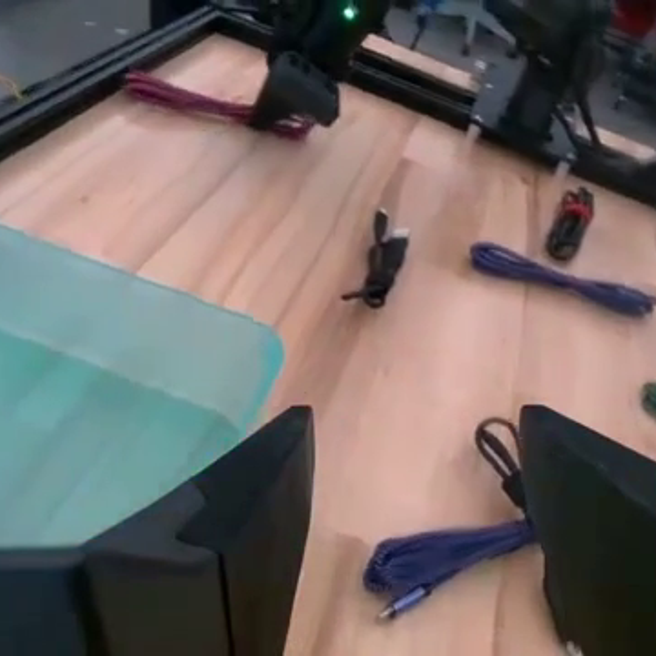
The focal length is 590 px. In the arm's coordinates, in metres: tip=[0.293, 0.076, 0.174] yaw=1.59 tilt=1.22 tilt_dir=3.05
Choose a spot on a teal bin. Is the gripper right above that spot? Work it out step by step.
Teal bin: at (20, 389)
Where the gripper would land: below the image
Gap right in the image ≈ -0.142 m
Gap up in the image ≈ 0.134 m
Image right, in the arm's axes = (cos(yaw), sin(yaw)) = (cos(1.59), sin(1.59)) = (-0.019, 1.000)
Image up, in the arm's axes = (-sin(yaw), cos(yaw)) = (-1.000, -0.019)
Move = gap right * image right + gap up * image up = -0.142 * (-0.019, 1.000) + 0.134 * (-1.000, -0.019) = (-0.131, -0.145) m
New position = tip + move = (0.293, 0.076) + (-0.131, -0.145) = (0.162, -0.069) m
Distance to move = sqrt((-0.131)^2 + (-0.145)^2) = 0.195 m
Lined up (within 0.02 m)? 0.195 >= 0.02, so no
